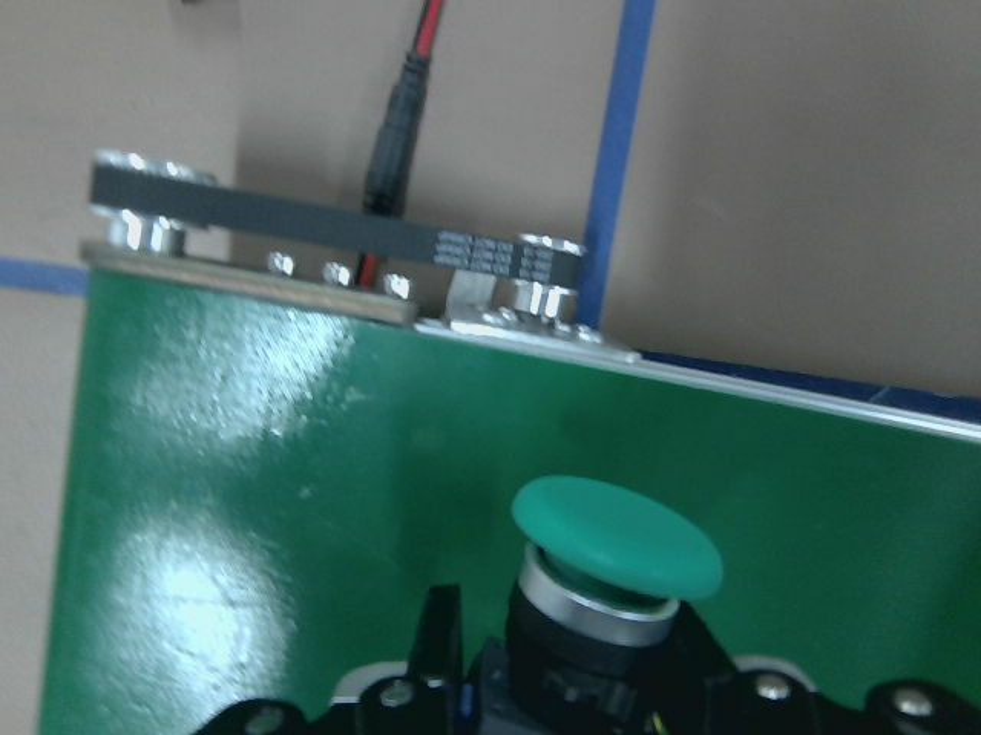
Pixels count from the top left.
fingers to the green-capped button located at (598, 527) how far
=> 39 mm
